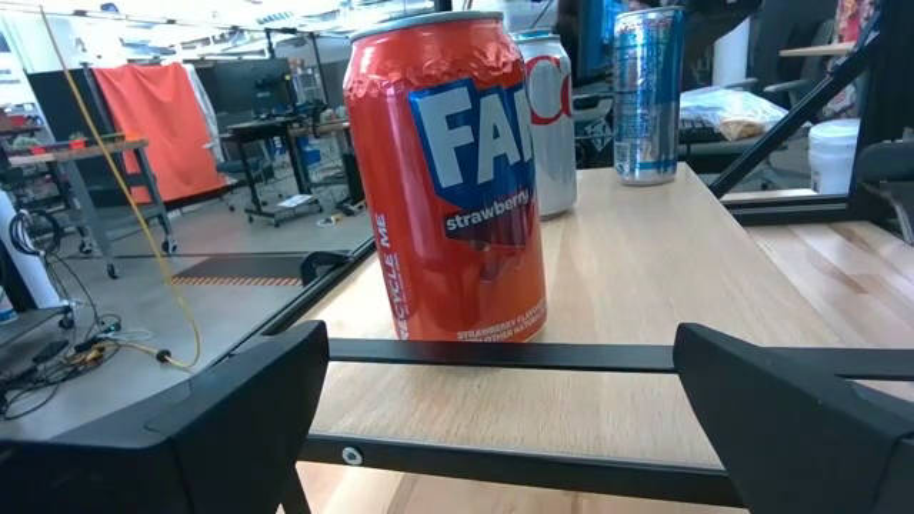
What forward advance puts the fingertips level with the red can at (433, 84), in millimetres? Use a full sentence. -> Only counting the approach direction, the red can at (433, 84) is forward of the fingertip plane by 81 mm.
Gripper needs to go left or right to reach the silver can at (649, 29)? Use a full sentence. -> From the hand's current position, the silver can at (649, 29) is to the right.
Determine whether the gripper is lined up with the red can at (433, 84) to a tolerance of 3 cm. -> no
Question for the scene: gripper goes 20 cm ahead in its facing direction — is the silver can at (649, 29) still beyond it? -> yes
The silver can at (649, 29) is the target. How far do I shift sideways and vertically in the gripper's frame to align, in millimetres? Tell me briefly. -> It's 140 mm to the right and 105 mm up.
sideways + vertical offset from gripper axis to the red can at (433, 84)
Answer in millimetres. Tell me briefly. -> You'd move 20 mm to the left and 58 mm up.
